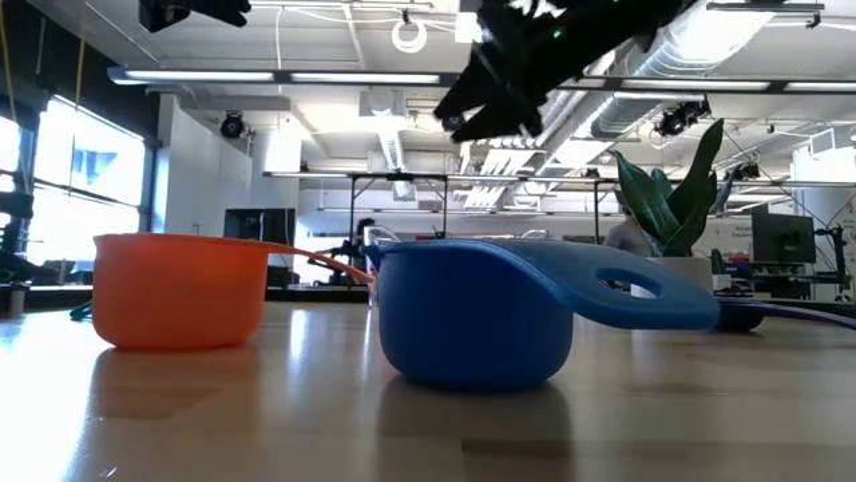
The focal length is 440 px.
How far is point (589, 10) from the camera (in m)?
0.400
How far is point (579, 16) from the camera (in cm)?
40.2
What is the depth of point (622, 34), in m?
0.408
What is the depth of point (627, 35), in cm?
41.3
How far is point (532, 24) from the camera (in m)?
0.418
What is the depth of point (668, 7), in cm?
41.0
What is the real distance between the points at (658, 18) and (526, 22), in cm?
11.9
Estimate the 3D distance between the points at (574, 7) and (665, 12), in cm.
9.1
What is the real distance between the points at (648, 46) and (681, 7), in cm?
6.2
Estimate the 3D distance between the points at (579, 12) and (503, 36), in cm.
10.4
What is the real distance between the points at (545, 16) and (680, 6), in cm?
13.2
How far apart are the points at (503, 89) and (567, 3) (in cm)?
13.0
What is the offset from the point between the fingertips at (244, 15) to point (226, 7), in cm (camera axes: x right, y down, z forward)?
-1.7, -0.8, 0.1
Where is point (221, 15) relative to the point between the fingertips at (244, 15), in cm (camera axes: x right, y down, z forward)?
-2.2, 0.0, 0.0
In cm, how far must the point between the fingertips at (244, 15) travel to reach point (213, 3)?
3.0
